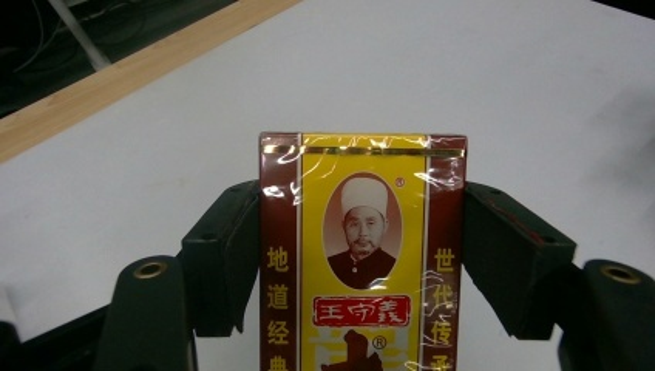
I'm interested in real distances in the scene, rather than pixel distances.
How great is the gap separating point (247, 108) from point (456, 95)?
175 millimetres

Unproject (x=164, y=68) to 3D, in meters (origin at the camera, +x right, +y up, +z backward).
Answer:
(-0.172, 0.124, -0.352)

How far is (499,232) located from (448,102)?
0.221 m

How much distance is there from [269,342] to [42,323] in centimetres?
19.0

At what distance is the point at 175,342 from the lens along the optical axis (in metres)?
0.049

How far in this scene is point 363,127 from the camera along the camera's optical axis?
0.870 ft

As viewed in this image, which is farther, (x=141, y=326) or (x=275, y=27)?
(x=275, y=27)

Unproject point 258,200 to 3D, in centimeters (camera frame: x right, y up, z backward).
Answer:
(-1.8, -0.4, -9.0)

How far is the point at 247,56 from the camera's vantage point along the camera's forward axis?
325 mm

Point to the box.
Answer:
[363,255]

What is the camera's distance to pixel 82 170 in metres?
0.259

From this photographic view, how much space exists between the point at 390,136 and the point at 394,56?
250mm

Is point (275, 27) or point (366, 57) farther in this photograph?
point (275, 27)

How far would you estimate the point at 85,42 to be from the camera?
1259 millimetres

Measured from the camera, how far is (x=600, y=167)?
232 mm

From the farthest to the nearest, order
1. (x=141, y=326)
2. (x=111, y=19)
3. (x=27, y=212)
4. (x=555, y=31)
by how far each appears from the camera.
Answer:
(x=111, y=19) → (x=555, y=31) → (x=27, y=212) → (x=141, y=326)

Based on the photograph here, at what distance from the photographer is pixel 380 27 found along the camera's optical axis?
1.109 feet

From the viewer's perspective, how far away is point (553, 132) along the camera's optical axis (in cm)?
25.2
